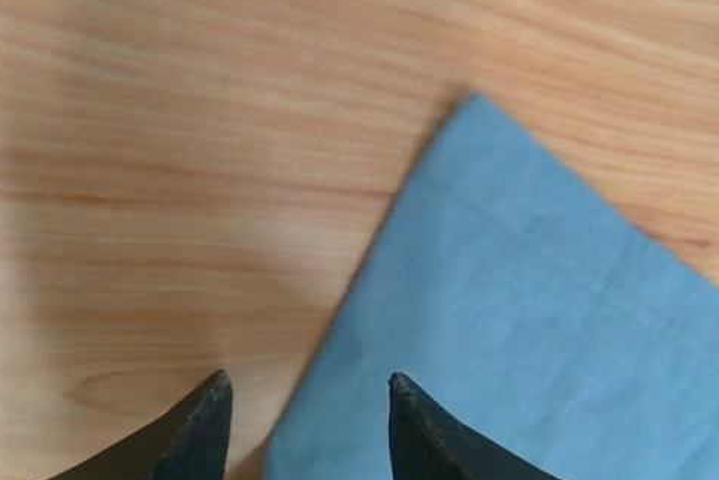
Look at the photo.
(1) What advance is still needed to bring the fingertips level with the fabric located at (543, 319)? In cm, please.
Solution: 3.5
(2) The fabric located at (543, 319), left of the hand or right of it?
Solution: right
